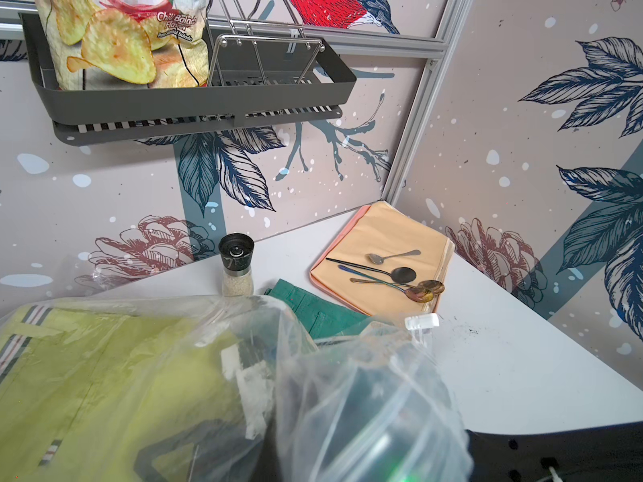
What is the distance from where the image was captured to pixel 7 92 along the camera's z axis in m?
0.307

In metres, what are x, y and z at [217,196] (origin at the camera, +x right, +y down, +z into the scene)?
(-0.238, -0.095, 0.589)

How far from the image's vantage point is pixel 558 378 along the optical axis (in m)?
0.557

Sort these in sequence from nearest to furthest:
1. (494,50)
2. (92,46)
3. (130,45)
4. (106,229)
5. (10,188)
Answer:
(92,46) → (130,45) → (10,188) → (106,229) → (494,50)

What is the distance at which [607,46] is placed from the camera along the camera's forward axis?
1.715ft

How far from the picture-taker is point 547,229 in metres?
0.667

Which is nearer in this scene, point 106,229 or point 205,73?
point 205,73

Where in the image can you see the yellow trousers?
(77, 376)

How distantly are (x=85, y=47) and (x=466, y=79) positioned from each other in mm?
773

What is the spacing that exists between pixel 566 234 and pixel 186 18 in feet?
2.614

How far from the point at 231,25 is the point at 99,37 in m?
0.205

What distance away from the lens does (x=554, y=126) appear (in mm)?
608

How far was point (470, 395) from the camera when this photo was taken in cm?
49.7

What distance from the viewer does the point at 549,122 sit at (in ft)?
2.003

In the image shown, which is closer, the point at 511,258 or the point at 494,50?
the point at 494,50

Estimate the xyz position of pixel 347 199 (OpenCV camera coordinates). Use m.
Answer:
(0.077, -0.125, 0.883)

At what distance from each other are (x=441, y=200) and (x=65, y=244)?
0.913 meters

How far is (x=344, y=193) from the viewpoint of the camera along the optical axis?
2.827 feet
